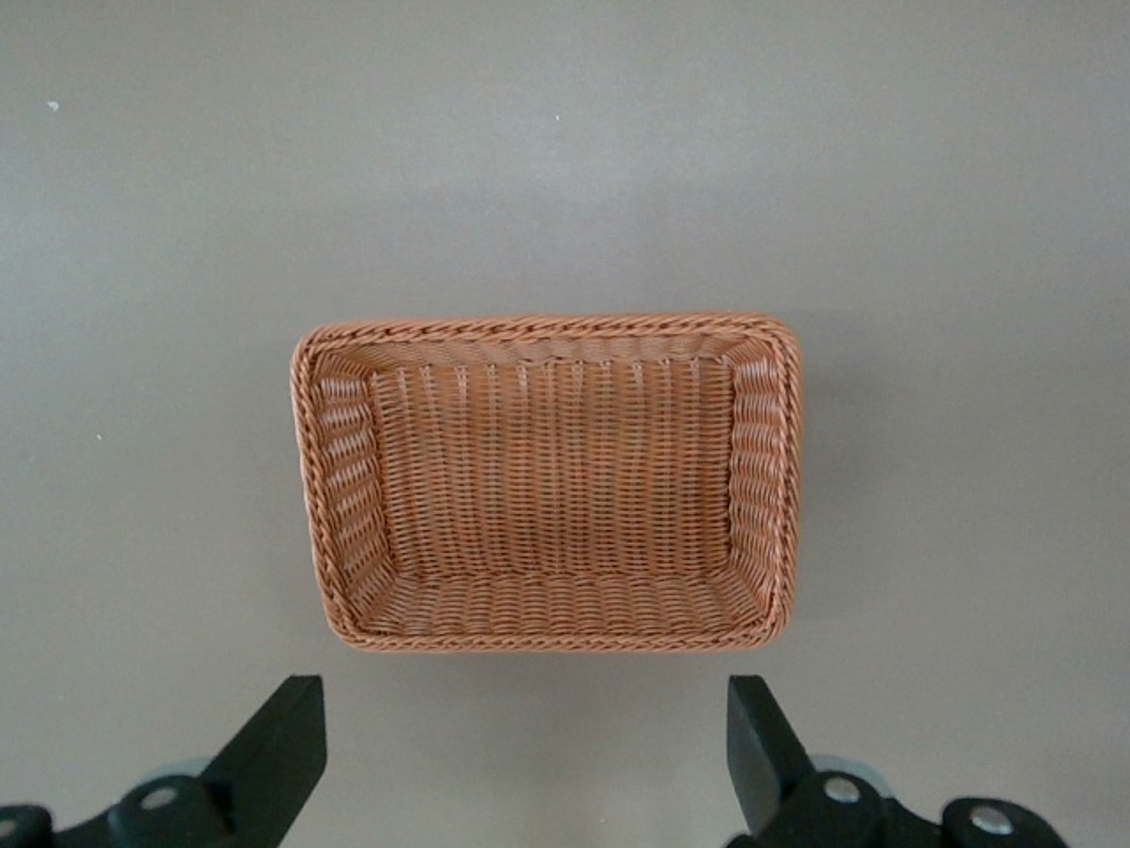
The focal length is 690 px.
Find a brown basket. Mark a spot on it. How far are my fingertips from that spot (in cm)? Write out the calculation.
Where the fingertips would meet: at (527, 690), depth ≈ 16.4 cm
Brown basket: at (530, 327), depth ≈ 44.9 cm
Ahead = object depth - fingertip depth = 44.9 - 16.4 = 28.5 cm
Right of the fingertips ≈ -1.6 cm
Down from the fingertips ≈ -13.0 cm
Total distance = √(ahead² + right² + down²) = √(28.5² + (-1.6)² + (-13.0)²) = 31.4 cm
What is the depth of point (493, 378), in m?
0.51
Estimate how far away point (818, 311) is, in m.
0.49
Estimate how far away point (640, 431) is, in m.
0.52
